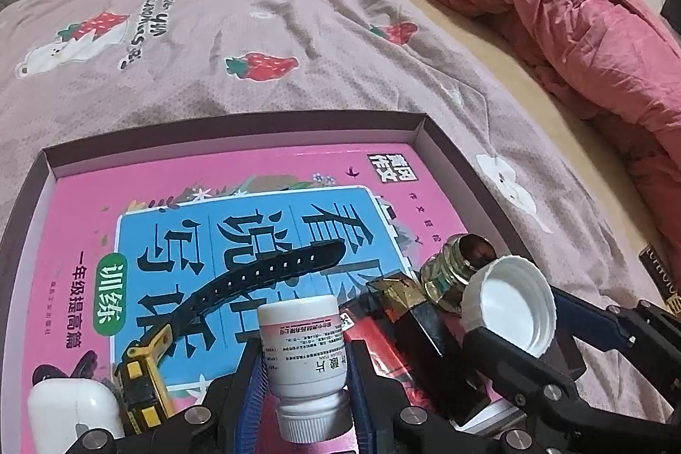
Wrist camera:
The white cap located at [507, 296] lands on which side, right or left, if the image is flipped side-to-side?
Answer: left
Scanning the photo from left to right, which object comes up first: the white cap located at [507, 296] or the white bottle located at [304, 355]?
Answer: the white bottle
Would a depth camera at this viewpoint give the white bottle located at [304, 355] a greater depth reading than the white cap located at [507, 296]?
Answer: no
